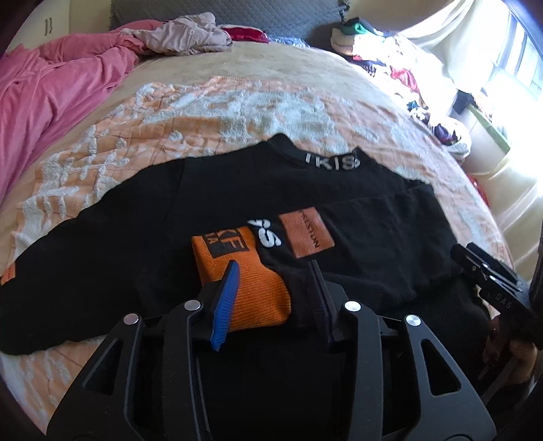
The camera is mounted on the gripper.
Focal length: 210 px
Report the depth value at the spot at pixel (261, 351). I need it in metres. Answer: around 0.128 metres
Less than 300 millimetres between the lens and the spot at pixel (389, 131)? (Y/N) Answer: N
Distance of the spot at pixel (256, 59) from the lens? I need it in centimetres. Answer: around 68.3 centimetres
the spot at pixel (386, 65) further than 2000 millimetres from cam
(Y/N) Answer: N
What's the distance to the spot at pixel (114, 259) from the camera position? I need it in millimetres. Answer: around 137 millimetres
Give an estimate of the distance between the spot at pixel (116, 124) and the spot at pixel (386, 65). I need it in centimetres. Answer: around 173.4 centimetres
